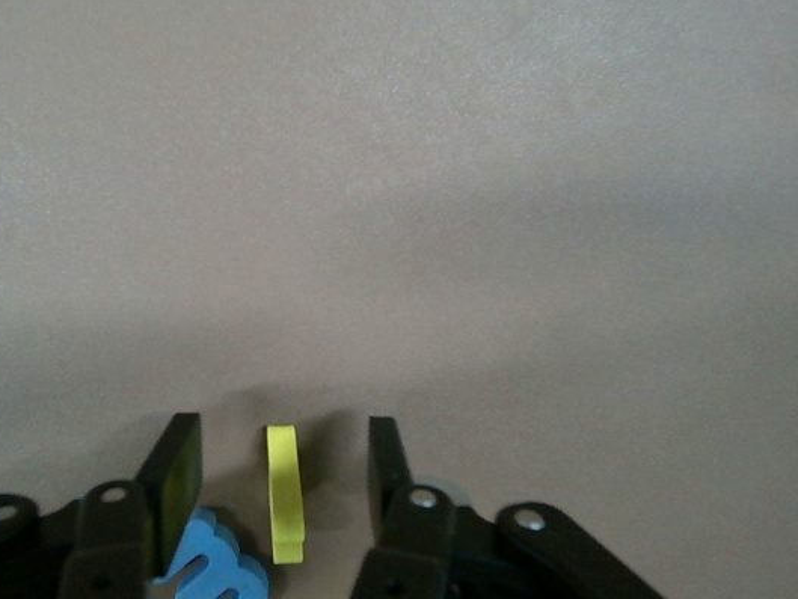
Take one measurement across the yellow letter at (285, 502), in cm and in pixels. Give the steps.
True size ≈ 3.7 cm
Opposite edges: (282, 425), (289, 562)
Apparent size = √((289 − 282)² + (562 − 425)²) = 137 px
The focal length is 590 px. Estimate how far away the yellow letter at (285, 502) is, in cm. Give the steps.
Distance from the camera = focal length × true size / apparent size = 590 × 3.7 / 137 = 15.9 cm
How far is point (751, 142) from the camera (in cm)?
18.8
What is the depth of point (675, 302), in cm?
18.7
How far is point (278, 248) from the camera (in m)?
0.176
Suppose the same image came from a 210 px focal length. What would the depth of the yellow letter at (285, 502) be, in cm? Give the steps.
Distance from the camera = focal length × true size / apparent size = 210 × 3.7 / 137 = 5.7 cm
